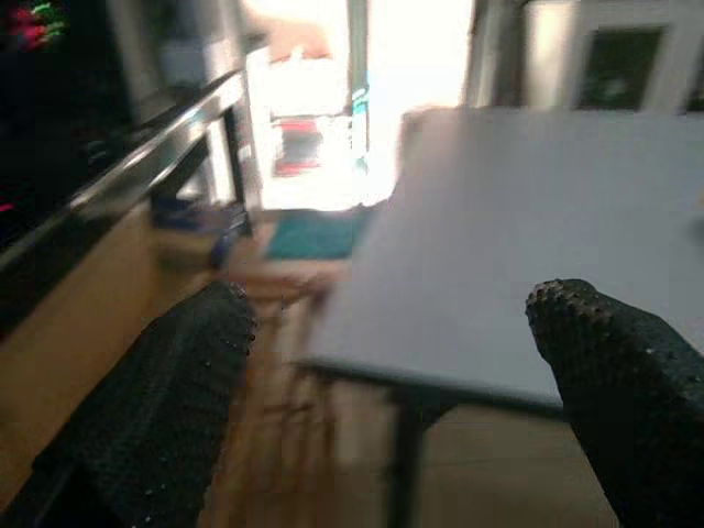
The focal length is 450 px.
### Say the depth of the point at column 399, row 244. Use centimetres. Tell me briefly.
Roughly 35.5 centimetres from the viewpoint.

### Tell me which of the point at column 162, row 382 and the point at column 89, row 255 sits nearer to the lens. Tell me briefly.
Going with the point at column 162, row 382.

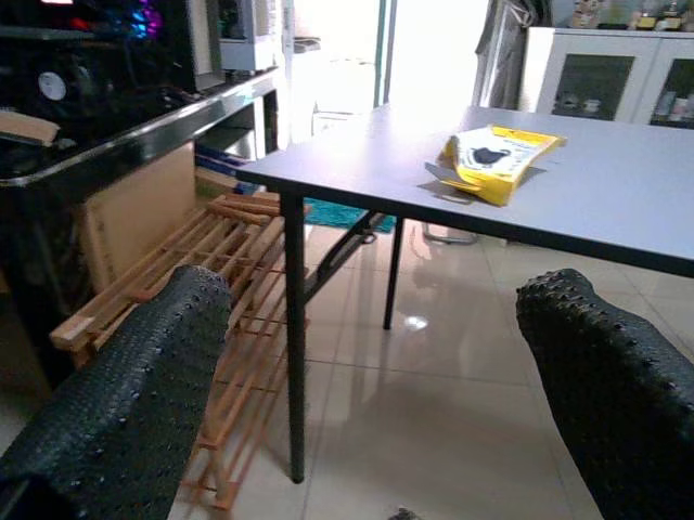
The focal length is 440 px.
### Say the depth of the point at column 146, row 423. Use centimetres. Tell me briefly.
Roughly 6.2 centimetres from the viewpoint.

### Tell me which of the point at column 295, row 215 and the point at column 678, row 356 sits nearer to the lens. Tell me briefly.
Going with the point at column 678, row 356.

